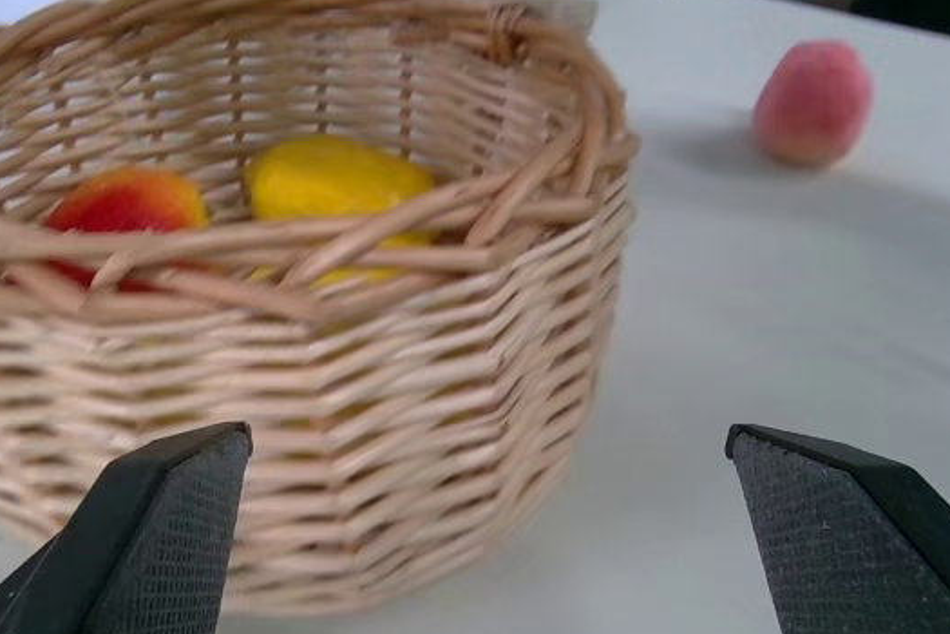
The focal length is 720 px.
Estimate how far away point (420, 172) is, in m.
0.279
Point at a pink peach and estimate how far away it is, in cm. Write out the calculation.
Pixel: (811, 100)
Endpoints: (769, 76), (862, 132)
Span in pixels = sqrt((862 - 769)**2 + (132 - 76)**2) = 109 px
Physical span ~ 5.8 cm
Distance = focal length * physical span / span in pixels = 720 * 5.8 / 109 = 38.3 cm
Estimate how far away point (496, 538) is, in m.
0.198
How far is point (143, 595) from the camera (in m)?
0.069
